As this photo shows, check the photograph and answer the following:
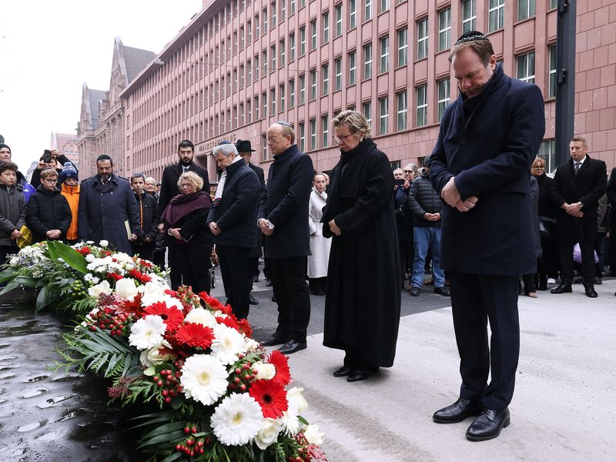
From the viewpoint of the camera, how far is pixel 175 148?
7083cm

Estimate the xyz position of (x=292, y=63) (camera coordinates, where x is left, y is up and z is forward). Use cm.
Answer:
(113, 1254, 4306)

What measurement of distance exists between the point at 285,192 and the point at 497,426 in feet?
9.73

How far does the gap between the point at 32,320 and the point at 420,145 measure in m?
28.7

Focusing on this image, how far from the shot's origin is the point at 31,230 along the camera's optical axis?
7.58 metres

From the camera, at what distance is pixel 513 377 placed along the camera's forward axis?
10.3ft

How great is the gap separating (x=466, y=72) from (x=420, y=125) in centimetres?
2793

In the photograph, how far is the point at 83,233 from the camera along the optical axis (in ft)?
25.6

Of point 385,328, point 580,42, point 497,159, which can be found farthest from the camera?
point 580,42

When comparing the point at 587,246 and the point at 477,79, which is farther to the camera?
the point at 587,246

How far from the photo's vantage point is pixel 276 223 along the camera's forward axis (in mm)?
5223

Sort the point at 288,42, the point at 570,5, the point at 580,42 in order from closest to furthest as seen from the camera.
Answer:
the point at 570,5
the point at 580,42
the point at 288,42

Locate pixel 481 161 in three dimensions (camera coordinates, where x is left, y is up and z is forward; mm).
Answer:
(-958, 384, 3173)

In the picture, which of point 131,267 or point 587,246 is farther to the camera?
point 587,246

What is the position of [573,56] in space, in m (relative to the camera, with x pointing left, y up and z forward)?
(-4.44, 2.92, 9.63)

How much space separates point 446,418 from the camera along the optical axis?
325 cm

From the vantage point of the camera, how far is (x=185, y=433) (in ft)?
4.82

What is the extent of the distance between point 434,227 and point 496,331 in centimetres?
595

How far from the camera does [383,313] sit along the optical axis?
4156 millimetres

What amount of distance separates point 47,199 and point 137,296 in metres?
6.38

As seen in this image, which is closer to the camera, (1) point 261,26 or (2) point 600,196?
(2) point 600,196

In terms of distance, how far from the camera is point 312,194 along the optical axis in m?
9.23

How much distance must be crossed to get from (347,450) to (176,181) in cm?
555
